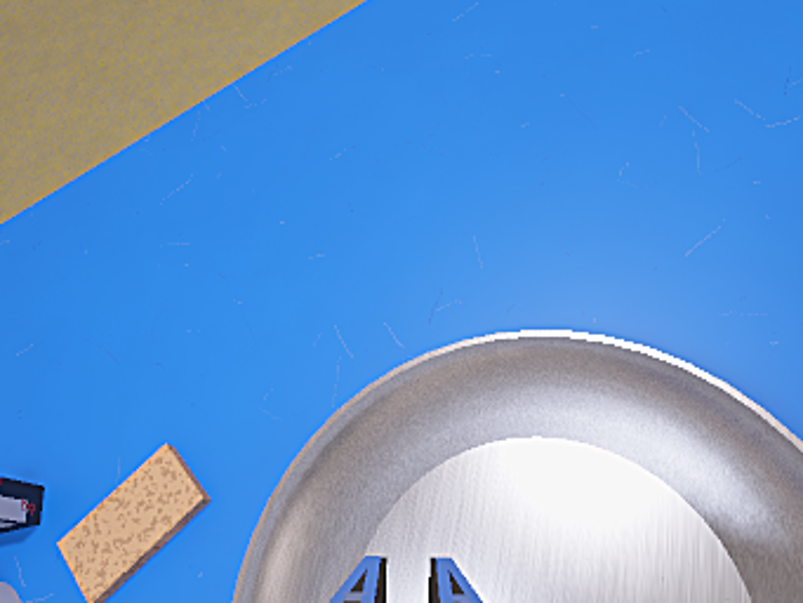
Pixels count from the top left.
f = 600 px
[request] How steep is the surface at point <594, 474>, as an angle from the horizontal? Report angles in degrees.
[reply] 0
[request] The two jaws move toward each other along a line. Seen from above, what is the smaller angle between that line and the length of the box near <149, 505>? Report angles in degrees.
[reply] 44
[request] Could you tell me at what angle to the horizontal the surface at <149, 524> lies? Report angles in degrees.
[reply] 1
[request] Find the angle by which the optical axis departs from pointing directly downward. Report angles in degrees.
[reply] 31
